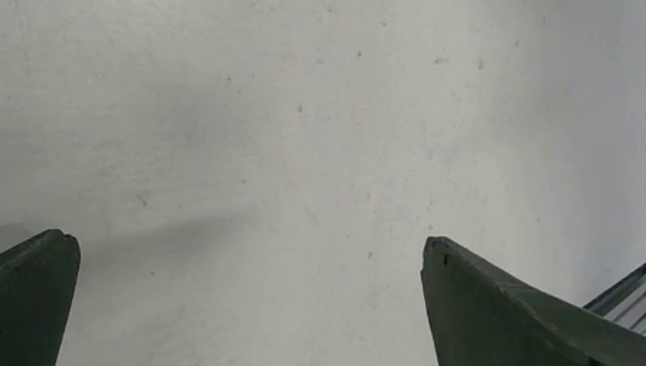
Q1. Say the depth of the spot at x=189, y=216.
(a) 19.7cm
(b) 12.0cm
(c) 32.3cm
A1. a

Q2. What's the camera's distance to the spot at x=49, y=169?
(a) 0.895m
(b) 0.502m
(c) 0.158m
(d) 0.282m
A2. c

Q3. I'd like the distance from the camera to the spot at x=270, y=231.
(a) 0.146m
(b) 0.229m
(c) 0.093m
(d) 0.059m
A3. b

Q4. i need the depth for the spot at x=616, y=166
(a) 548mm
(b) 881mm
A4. a

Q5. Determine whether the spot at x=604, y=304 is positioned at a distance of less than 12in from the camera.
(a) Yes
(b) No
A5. b

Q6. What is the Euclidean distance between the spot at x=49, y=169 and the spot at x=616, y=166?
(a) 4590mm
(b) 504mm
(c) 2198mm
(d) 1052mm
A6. b

